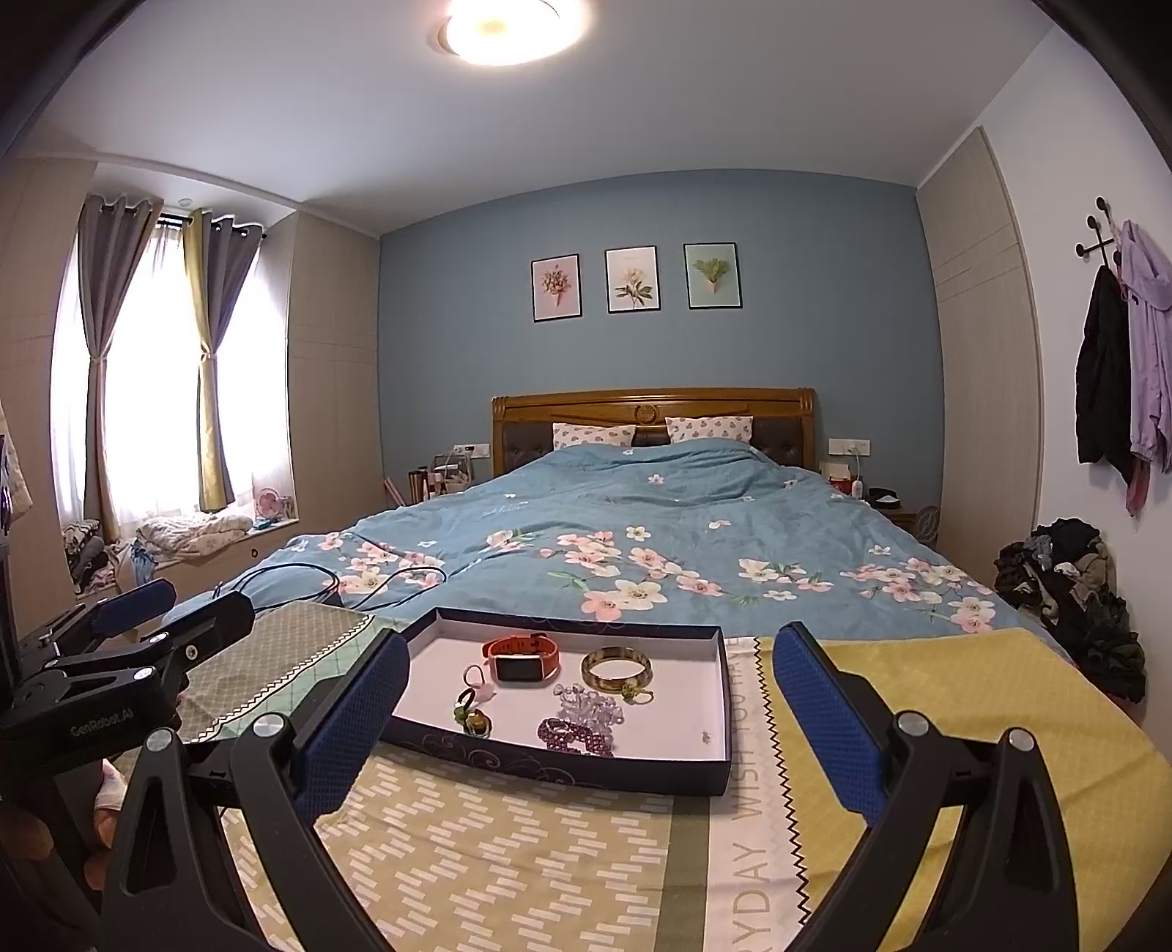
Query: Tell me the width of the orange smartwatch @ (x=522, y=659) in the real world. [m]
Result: 0.064
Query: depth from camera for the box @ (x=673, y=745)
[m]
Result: 0.286
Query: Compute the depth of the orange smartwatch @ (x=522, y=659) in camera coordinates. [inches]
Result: 14.7
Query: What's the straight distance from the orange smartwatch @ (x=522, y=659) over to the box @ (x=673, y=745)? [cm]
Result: 15.1
